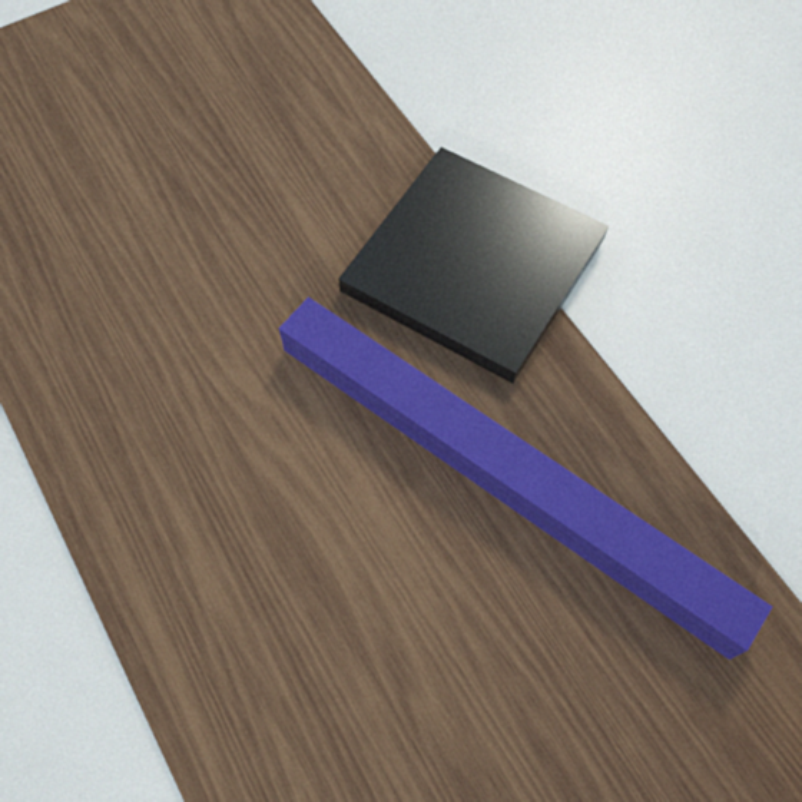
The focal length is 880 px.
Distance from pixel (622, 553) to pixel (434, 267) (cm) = 14
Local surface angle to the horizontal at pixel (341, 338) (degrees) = 0
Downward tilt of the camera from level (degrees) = 64
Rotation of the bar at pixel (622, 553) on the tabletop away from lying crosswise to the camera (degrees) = 37
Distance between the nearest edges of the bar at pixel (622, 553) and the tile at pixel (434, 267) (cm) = 2
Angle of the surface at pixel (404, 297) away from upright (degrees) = 90
